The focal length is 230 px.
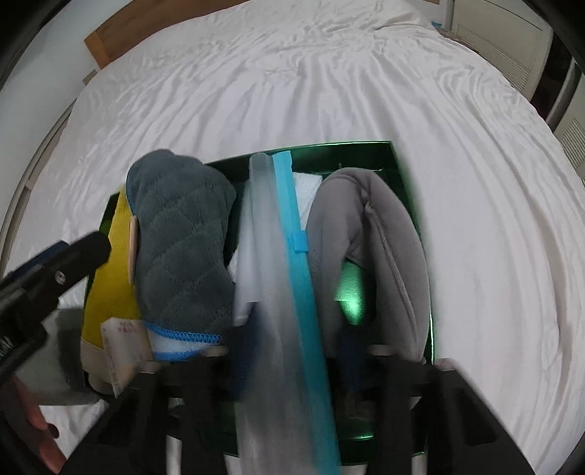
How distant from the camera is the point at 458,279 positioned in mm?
136

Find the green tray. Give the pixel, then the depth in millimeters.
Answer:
(395,177), 172 millimeters

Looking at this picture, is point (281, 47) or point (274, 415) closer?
point (274, 415)

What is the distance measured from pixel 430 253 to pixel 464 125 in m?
0.20

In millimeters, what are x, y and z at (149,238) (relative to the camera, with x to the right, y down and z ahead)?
(-104, 0, 145)

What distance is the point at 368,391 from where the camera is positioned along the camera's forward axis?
6.3 cm

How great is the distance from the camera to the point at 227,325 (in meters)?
0.13

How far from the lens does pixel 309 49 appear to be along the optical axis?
355mm

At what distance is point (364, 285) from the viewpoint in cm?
14.7

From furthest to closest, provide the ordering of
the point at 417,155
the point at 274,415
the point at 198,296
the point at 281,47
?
the point at 281,47
the point at 417,155
the point at 198,296
the point at 274,415

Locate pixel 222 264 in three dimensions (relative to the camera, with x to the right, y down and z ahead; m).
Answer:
(-0.049, 0.019, 0.156)

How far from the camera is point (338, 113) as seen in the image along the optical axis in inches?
9.15

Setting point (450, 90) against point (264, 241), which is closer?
point (264, 241)

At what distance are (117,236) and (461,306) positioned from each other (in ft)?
1.02

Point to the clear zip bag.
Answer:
[270, 293]

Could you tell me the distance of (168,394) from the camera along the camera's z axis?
61 mm

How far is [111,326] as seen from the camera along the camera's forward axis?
12.6 cm

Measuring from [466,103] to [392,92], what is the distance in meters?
0.13

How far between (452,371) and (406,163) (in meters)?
0.18
